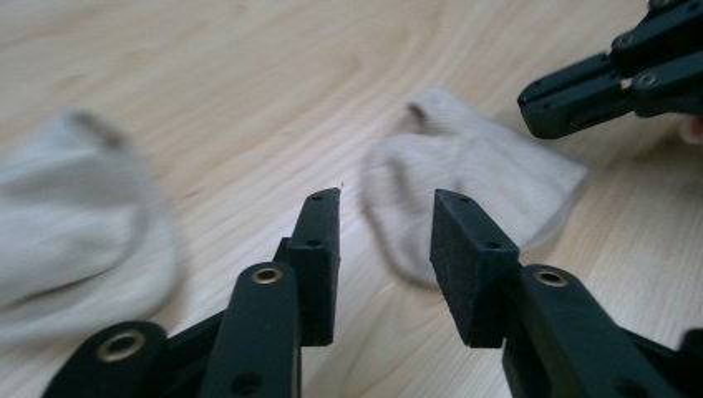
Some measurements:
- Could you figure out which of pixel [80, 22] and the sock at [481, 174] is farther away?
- Pixel [80, 22].
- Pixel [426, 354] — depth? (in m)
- 0.132 m.
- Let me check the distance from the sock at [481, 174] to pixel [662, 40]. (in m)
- 0.096 m.
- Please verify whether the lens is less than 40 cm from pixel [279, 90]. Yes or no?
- Yes.
